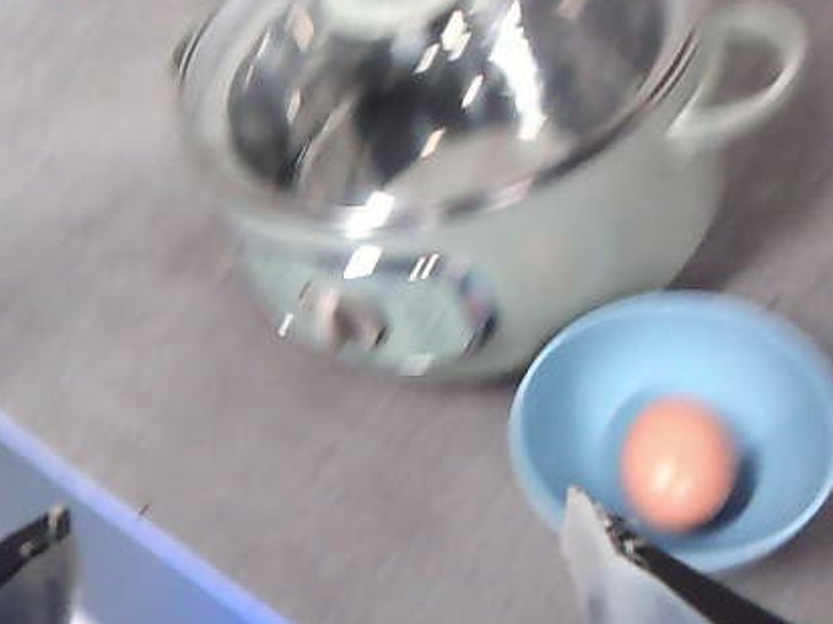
> Where in the image do you see an egg, and how far from the camera (in cm)? Don't guess: give "null" if it isn't shown.
(678, 461), 36.2 cm
> Where in the image do you see the steamer, and how far from the camera (in cm)? Don't guess: give "null" if it isn't shown.
(476, 118), 50.1 cm
